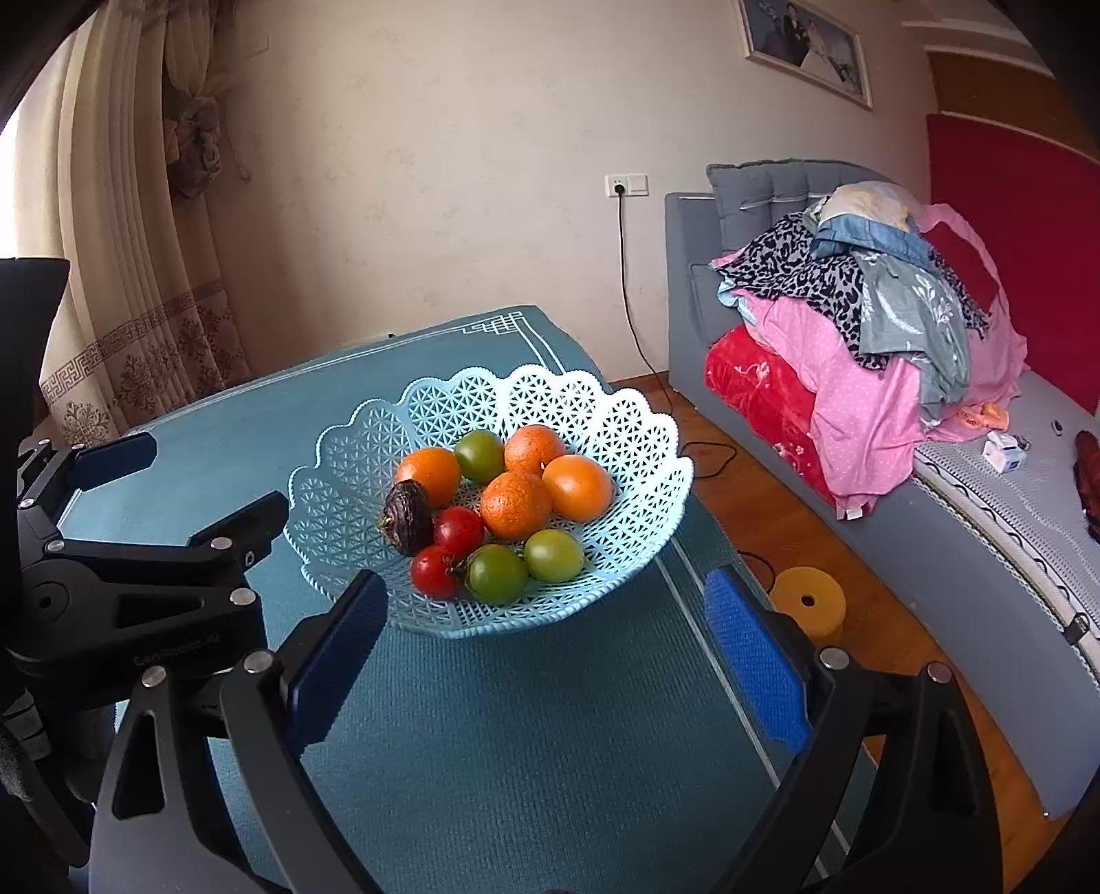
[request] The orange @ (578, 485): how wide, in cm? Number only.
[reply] 3.4
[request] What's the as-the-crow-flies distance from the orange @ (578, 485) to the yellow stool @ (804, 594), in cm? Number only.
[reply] 80.8
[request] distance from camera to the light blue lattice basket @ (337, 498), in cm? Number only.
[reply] 22.2
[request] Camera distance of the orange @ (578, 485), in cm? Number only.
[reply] 22.8
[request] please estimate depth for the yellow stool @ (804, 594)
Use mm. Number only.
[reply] 756
